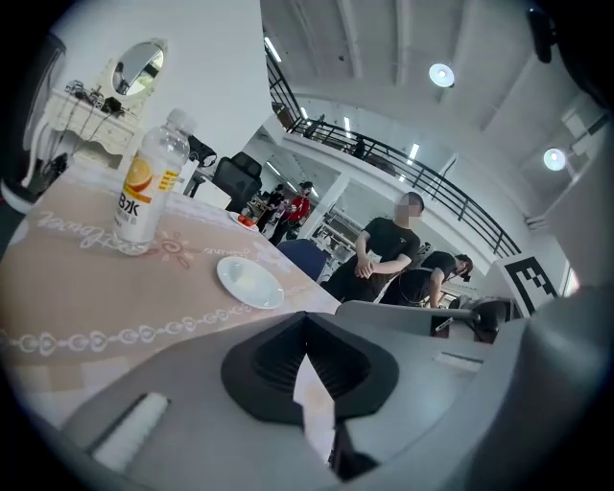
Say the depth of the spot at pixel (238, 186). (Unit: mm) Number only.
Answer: 1348
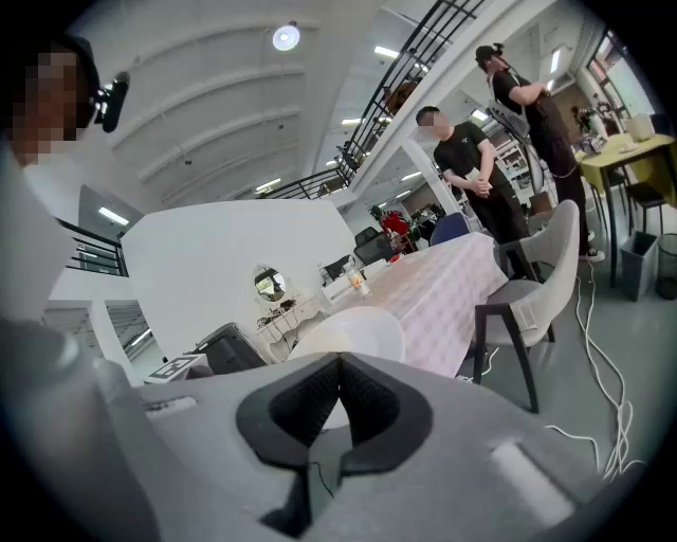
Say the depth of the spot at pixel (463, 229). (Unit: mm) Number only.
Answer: 1015
